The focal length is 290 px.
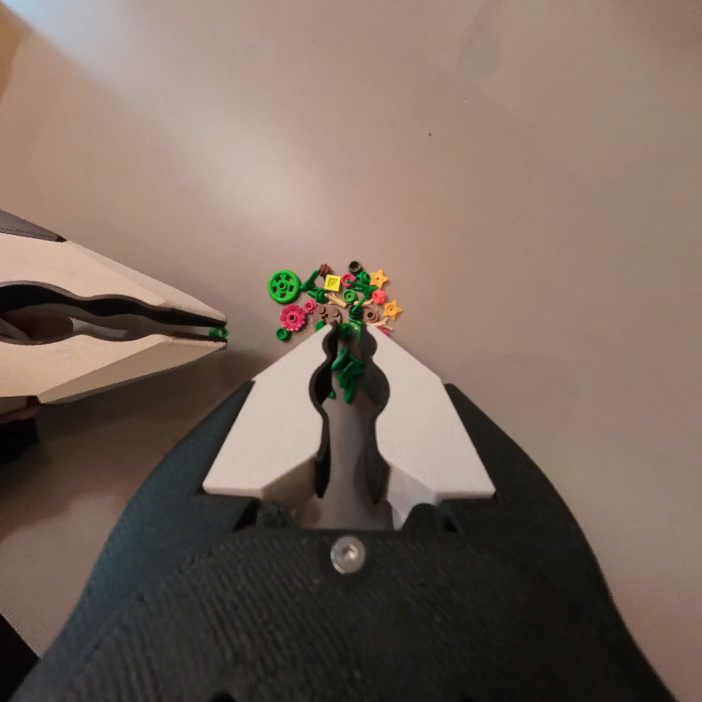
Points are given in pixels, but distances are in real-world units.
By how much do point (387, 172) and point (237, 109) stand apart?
0.104m

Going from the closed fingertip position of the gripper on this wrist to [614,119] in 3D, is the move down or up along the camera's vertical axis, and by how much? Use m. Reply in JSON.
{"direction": "up", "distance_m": 0.094}

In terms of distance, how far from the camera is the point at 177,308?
121 millimetres

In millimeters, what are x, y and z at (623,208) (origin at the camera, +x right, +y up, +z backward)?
(126, 66, -136)

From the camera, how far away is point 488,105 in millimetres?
150

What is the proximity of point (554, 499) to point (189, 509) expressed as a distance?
76mm

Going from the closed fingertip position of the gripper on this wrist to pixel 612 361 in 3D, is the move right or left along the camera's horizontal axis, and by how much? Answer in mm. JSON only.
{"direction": "right", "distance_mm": 120}

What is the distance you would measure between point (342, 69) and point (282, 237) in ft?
0.326

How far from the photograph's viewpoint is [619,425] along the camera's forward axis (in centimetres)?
13.4

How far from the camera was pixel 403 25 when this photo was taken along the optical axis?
160 millimetres

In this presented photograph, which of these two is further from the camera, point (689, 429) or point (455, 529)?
point (689, 429)

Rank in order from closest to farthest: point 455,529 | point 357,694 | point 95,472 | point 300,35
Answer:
point 357,694, point 455,529, point 300,35, point 95,472

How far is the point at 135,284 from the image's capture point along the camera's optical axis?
0.384 feet

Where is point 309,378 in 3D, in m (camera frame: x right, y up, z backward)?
(-0.014, -0.009, -0.095)

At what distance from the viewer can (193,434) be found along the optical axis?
76 mm

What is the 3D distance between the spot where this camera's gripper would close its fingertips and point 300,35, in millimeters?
174

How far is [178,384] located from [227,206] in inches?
4.48

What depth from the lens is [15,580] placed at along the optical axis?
207mm

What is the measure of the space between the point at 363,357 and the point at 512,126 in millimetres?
138

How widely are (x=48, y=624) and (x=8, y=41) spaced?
422mm

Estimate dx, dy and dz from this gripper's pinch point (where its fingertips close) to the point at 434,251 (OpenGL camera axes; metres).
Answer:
(0.044, 0.037, -0.001)

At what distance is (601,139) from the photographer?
139 millimetres

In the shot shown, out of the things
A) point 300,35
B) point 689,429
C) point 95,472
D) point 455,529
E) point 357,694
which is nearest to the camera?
point 357,694

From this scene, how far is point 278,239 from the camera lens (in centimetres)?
17.2

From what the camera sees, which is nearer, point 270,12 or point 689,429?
point 689,429

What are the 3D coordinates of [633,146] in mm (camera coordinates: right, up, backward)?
(130, 94, -136)

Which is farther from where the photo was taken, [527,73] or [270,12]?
[270,12]
